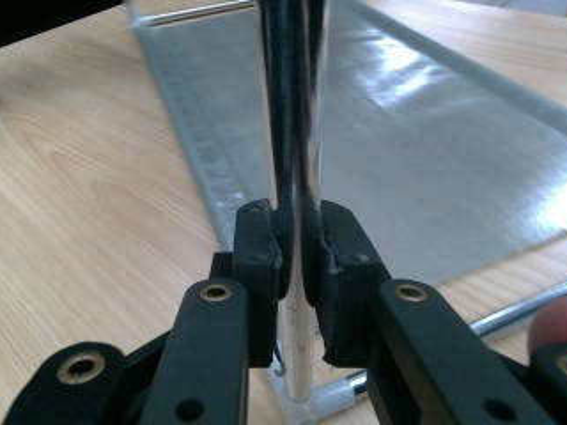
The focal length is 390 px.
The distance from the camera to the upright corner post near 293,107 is 6.8 cm.
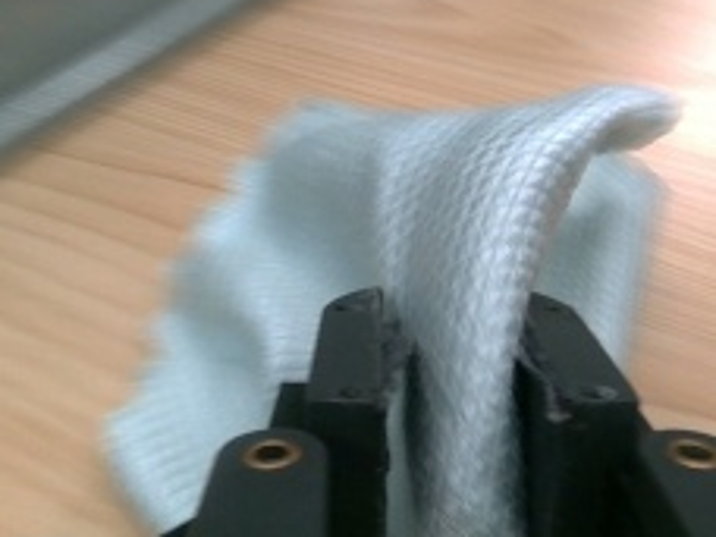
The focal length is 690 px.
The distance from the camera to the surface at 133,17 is 21.9 cm.
